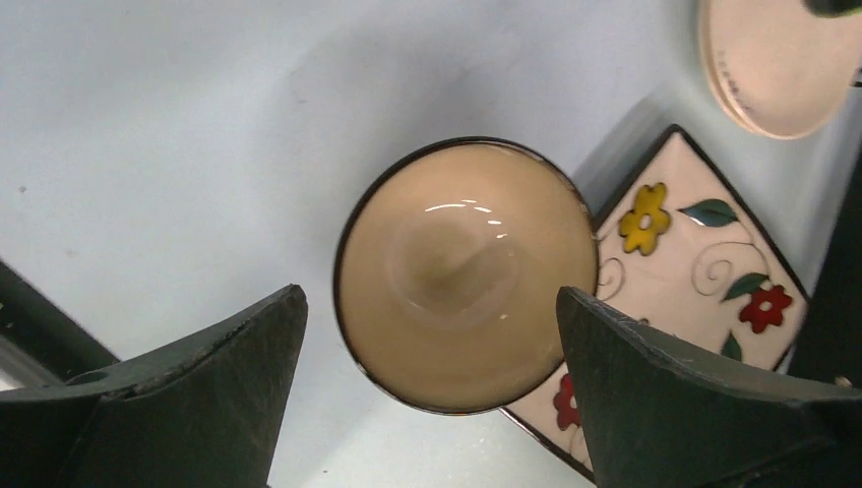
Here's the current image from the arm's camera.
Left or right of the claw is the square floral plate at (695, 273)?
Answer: Hmm, right.
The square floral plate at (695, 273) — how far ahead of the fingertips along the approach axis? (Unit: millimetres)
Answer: I'd say 99 mm.
